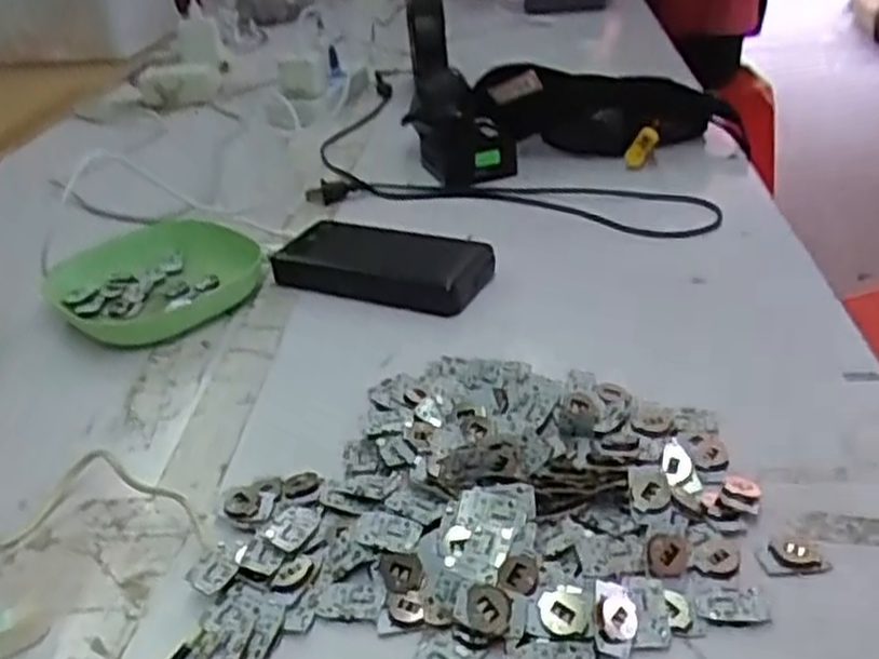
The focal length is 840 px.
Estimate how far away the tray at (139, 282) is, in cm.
63.0
